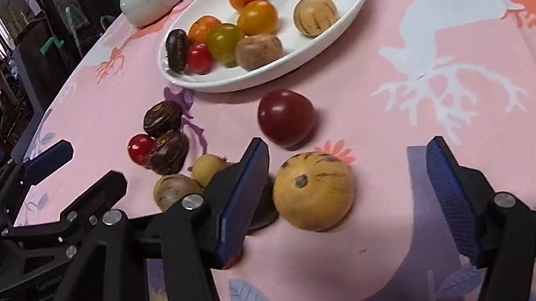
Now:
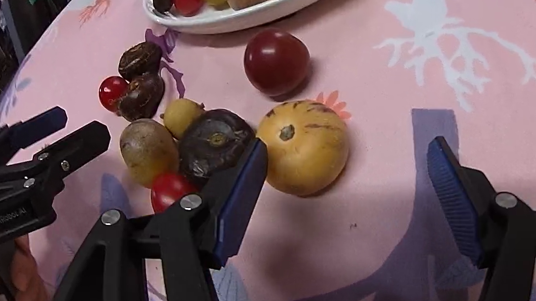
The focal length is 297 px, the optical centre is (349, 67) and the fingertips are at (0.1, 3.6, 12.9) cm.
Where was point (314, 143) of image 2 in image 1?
[324, 188]
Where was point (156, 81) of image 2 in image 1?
[180, 137]
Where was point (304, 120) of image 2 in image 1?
[314, 170]
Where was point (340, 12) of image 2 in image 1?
[340, 62]
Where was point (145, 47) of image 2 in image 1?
[167, 107]
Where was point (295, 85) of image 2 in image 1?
[304, 136]
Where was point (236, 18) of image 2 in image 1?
[246, 79]
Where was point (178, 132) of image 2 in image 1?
[205, 184]
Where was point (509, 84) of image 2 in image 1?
[494, 114]
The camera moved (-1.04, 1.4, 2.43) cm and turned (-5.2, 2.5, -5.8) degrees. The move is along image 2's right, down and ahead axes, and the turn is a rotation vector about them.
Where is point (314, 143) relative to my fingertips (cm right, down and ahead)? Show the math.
Match in image 1: (324, 188)
Lens distortion: too large to triangulate
Depth ≈ 12.2 cm
Right of the camera = (x − centre x) × depth / focal length = (314 − 349) × 12.2 / 297 = -1.4 cm
Down from the camera = (y − centre y) × depth / focal length = (143 − 67) × 12.2 / 297 = 3.1 cm
From the fingertips = (right, down, depth) − fingertips = (-1.4, 3.1, 12.2) − (0.1, 3.6, 12.9) = (-1.5, -0.5, -0.7) cm
Between the fingers? yes
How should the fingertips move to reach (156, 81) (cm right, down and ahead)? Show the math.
Match in image 1: (180, 137)
Lens distortion: too large to triangulate
Depth ≈ 18.3 cm
Right of the camera ≈ -14.0 cm
Down from the camera ≈ 1.0 cm
From the fingertips = (right, down, depth) − fingertips = (-14.0, 1.0, 18.3) − (0.1, 3.6, 12.9) = (-14.1, -2.6, 5.4) cm
Between the fingers? no
